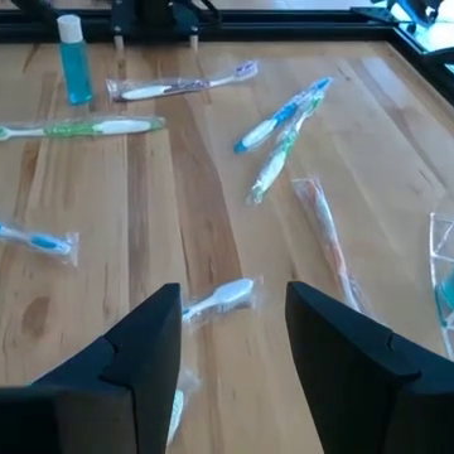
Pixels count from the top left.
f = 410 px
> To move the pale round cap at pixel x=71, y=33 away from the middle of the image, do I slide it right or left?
left
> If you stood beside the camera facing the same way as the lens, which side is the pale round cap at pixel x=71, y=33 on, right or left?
left
